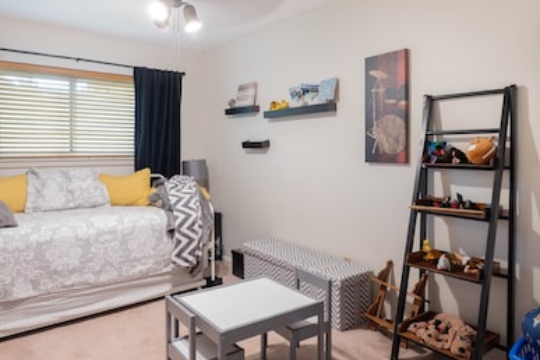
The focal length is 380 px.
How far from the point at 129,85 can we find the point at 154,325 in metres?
2.53

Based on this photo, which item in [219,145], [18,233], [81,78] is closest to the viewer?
[18,233]

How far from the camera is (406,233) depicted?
2.64m

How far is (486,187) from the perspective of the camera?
232 cm

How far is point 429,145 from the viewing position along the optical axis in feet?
8.00

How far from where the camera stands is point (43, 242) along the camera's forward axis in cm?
247

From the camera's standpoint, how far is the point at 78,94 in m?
3.64

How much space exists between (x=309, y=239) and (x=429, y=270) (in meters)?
1.16

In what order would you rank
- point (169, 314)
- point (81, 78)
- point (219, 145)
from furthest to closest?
point (219, 145) → point (81, 78) → point (169, 314)

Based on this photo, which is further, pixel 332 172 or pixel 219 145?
pixel 219 145

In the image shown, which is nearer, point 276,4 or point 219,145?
point 276,4

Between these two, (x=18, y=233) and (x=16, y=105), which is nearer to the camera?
(x=18, y=233)

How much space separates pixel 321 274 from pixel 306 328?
0.62 meters

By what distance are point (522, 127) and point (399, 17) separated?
1.02 m

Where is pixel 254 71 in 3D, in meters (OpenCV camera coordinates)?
(-0.17, -1.09, 3.76)

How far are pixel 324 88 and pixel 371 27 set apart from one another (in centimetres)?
55

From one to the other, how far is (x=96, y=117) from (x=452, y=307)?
11.4 ft

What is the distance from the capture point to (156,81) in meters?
4.05

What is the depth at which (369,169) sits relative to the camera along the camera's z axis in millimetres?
2858

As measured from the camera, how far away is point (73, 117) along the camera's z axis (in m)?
3.63

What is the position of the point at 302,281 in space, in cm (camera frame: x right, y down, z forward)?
(21, 74, 290)

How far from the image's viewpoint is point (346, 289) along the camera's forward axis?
2705 millimetres

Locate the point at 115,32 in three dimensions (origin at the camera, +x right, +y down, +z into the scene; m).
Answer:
(-1.56, -1.48, 3.57)
